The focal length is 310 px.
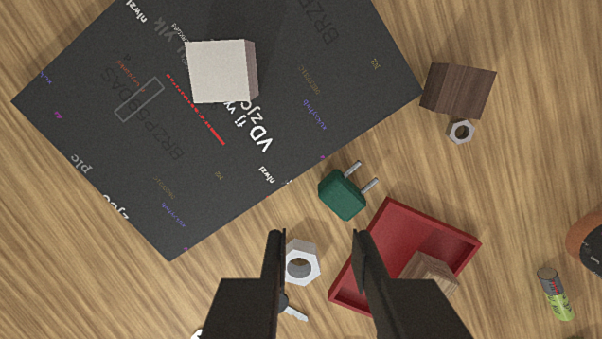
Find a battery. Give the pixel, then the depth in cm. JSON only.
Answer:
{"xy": [556, 294], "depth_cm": 26.2}

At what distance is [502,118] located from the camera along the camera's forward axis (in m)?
0.230

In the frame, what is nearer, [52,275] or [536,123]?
[536,123]

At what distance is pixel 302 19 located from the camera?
7.82 inches

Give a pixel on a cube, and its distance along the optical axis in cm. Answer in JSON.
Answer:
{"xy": [457, 90], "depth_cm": 19.5}

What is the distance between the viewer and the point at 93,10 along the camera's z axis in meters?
0.213

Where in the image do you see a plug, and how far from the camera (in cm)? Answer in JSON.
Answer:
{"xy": [344, 192], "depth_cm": 22.5}

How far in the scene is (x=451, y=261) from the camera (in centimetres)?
26.7

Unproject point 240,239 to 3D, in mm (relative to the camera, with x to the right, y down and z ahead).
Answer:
(-52, 60, 269)

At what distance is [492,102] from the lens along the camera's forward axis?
0.742 feet

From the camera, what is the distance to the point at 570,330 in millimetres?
292

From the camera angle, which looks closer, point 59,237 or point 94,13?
point 94,13

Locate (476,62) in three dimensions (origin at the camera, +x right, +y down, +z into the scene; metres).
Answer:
(0.122, -0.074, 0.218)

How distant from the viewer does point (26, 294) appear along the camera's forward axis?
0.295 meters

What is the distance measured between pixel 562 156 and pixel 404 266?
0.483 feet

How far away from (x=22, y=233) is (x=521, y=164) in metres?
0.418

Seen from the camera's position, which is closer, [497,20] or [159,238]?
[497,20]

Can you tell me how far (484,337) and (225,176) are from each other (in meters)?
0.284

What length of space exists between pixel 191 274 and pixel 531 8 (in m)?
0.329

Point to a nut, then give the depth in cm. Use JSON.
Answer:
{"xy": [303, 271], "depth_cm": 26.8}

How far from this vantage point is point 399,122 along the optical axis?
0.233 meters

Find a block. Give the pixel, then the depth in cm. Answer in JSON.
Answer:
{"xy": [222, 70], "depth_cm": 17.8}

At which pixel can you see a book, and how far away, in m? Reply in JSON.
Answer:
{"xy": [213, 148], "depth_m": 0.228}
